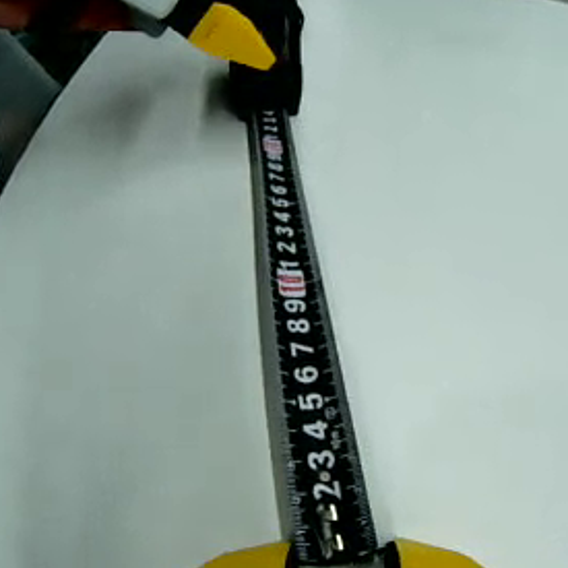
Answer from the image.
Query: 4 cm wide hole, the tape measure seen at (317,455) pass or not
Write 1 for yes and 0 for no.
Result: 1
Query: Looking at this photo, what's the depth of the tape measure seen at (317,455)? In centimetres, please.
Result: 12.9
